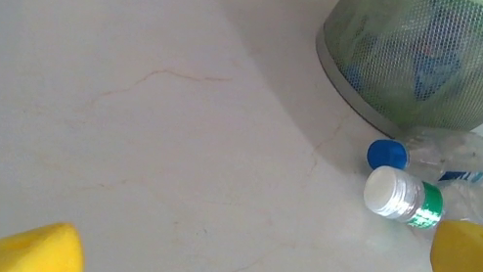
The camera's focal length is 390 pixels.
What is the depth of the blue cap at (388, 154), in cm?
32.3
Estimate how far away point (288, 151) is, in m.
0.331
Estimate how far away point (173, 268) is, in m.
0.225
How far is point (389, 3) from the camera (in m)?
0.358
